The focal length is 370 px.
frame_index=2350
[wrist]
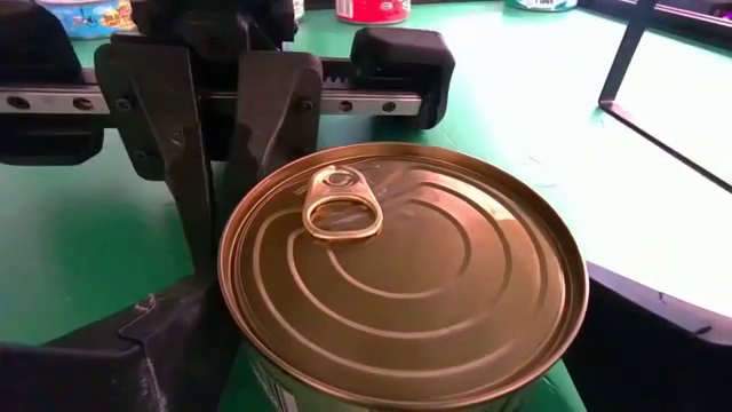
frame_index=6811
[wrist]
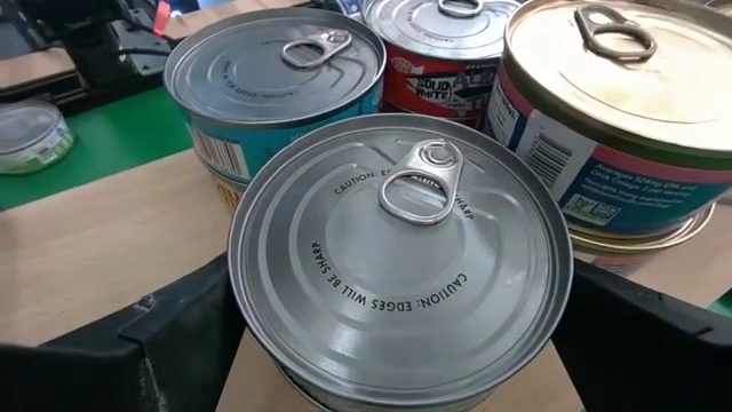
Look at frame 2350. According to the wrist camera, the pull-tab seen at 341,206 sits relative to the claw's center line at 0.9 inches up.
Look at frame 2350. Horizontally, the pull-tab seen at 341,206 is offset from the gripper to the left.
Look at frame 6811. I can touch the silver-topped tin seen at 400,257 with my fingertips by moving 0.1 inches left, 0.6 inches up and 0.8 inches back.
